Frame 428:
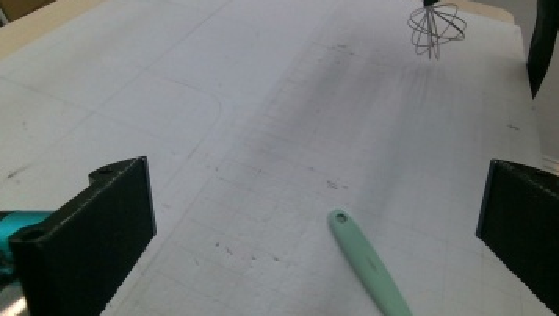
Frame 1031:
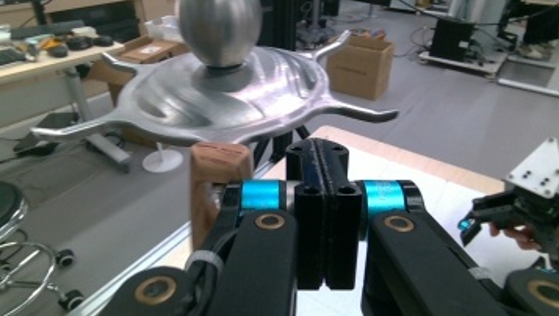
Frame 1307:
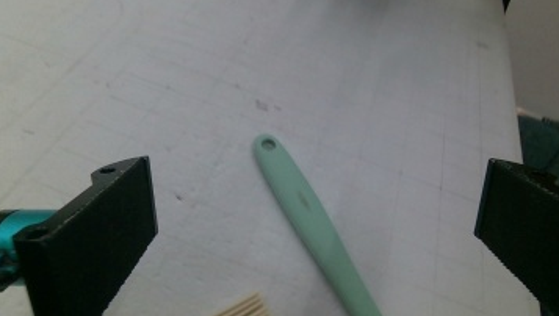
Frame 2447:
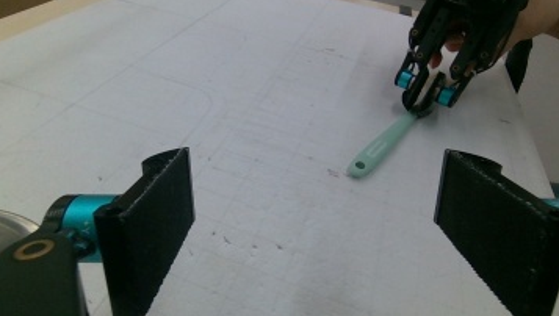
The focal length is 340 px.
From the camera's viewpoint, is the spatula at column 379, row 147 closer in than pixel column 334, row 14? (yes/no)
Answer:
yes
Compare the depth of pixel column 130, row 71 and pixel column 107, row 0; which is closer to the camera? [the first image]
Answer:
pixel column 130, row 71
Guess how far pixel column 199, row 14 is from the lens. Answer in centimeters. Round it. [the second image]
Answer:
12
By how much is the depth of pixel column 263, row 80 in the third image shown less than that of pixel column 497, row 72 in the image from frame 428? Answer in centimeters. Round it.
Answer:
16
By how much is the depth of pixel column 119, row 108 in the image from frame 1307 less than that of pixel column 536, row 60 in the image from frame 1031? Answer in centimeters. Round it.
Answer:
297
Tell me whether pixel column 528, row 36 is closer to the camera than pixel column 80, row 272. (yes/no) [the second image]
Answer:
no
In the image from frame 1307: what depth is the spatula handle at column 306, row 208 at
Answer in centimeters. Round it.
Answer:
17
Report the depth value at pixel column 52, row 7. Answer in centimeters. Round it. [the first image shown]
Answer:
43
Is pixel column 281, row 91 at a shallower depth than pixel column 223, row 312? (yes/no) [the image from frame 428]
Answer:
no
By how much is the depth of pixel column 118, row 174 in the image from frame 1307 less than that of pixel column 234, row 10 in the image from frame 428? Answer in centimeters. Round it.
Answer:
35
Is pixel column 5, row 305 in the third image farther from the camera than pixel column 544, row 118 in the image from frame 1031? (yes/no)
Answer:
no
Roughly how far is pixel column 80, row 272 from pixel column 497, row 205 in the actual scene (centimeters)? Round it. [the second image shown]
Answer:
138
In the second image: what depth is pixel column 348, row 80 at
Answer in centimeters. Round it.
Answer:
249
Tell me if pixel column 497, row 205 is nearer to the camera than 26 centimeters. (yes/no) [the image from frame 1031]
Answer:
no
